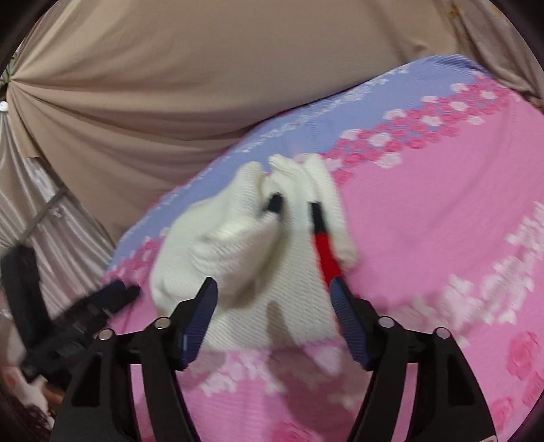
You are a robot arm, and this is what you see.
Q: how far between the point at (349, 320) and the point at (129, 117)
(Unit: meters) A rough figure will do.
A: About 0.65 meters.
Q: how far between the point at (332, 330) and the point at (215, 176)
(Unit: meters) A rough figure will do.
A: About 0.44 meters.
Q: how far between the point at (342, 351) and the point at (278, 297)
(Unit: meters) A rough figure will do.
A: About 0.07 meters.
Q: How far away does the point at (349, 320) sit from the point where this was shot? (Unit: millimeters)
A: About 84 millimeters.
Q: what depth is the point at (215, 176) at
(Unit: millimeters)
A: About 483 millimeters.
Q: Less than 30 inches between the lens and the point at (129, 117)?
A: Yes.
